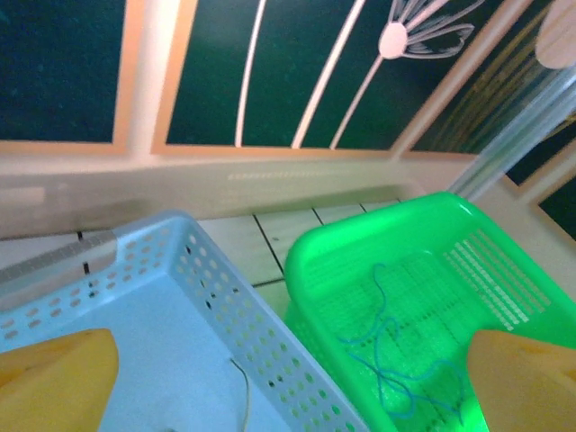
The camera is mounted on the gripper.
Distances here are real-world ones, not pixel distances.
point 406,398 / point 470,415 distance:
8 centimeters
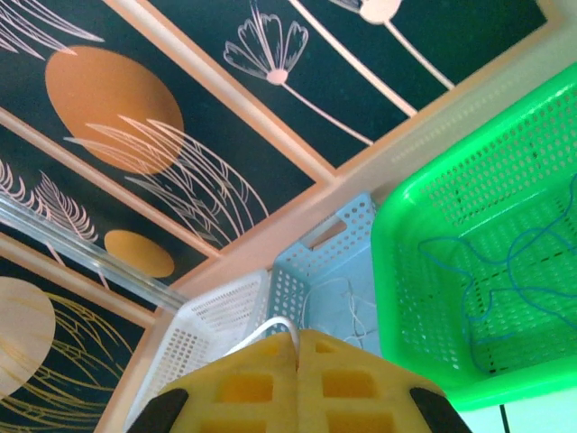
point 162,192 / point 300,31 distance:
40 centimeters
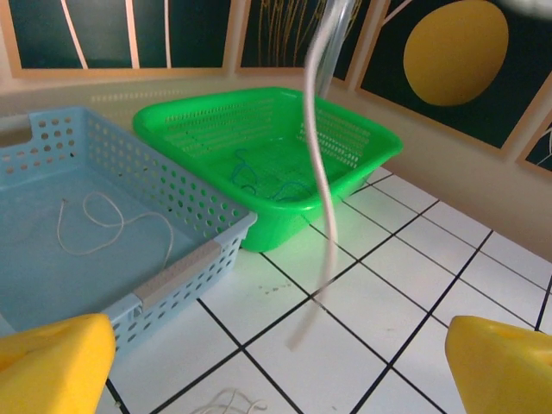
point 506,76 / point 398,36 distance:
21 centimeters
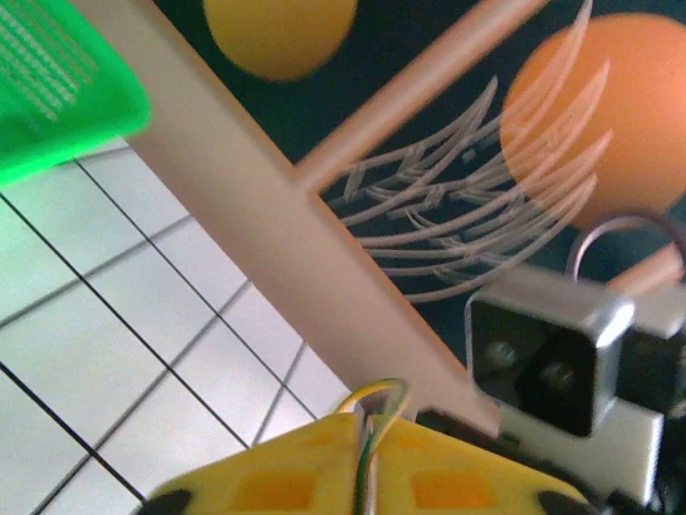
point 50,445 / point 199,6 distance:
48 centimeters
